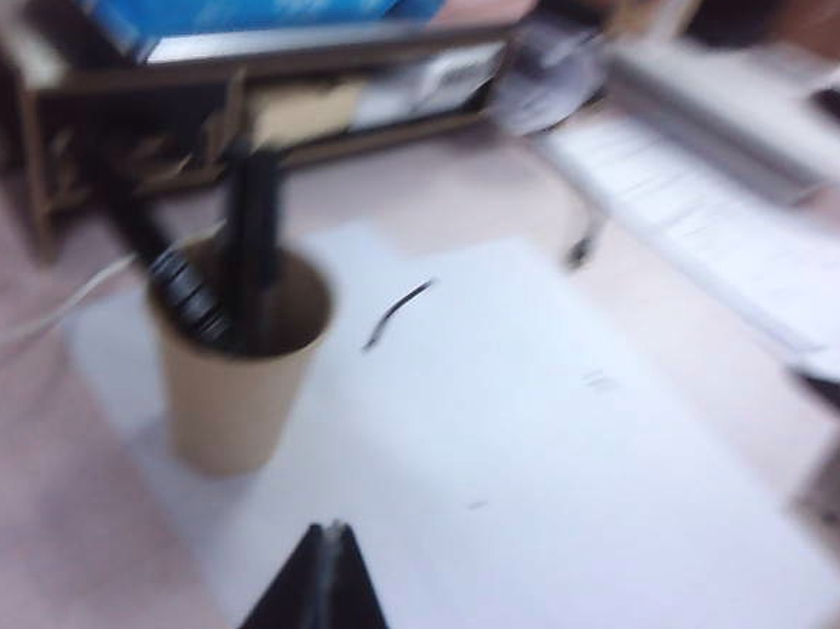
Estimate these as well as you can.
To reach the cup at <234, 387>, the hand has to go left.
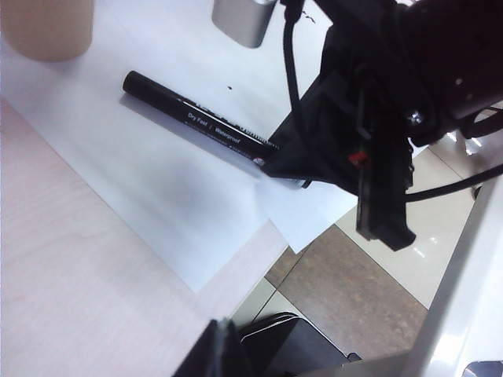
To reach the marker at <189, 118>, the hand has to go left.
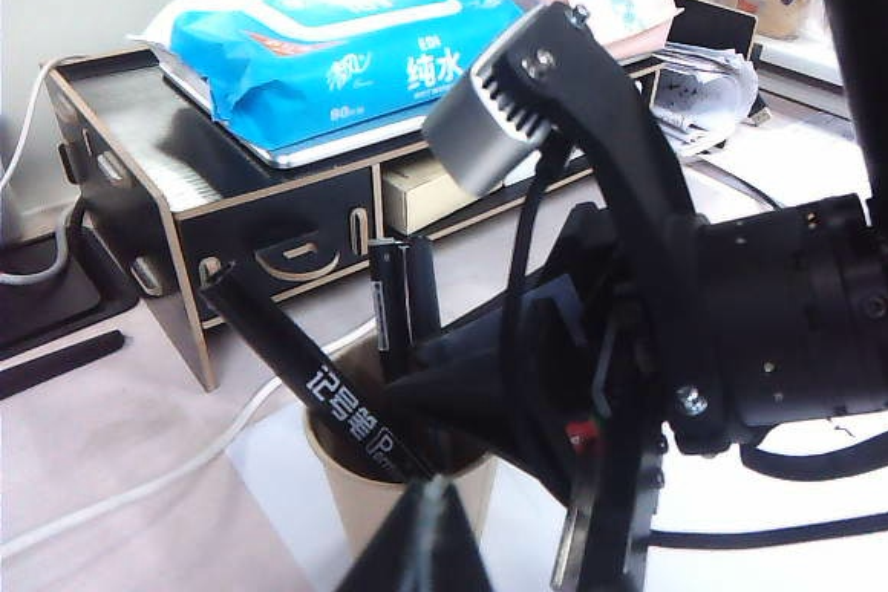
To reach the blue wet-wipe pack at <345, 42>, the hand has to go left.
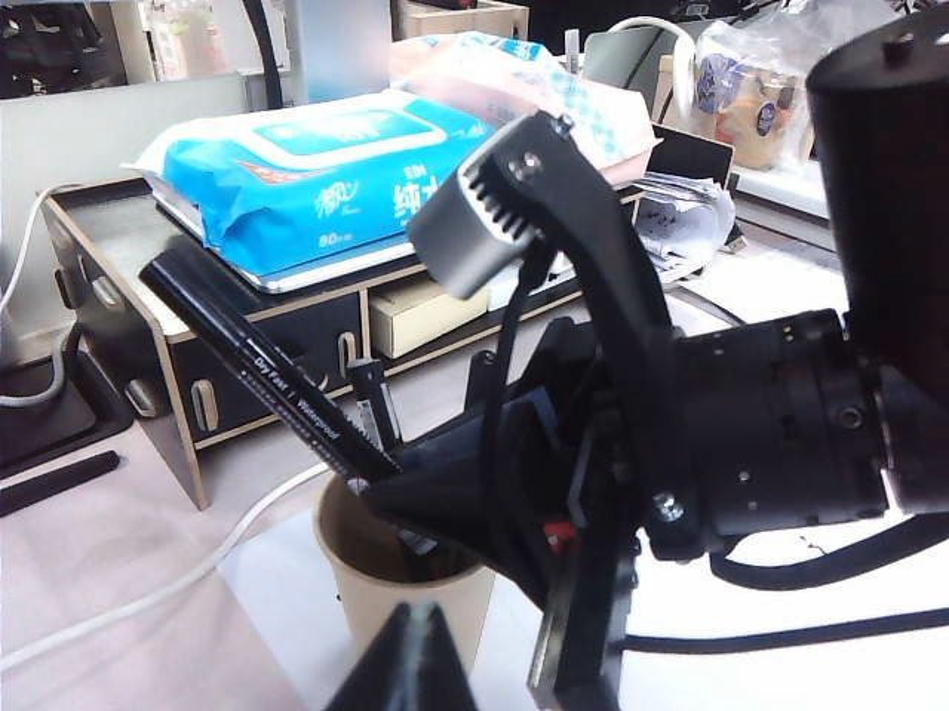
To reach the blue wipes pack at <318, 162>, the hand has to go left.
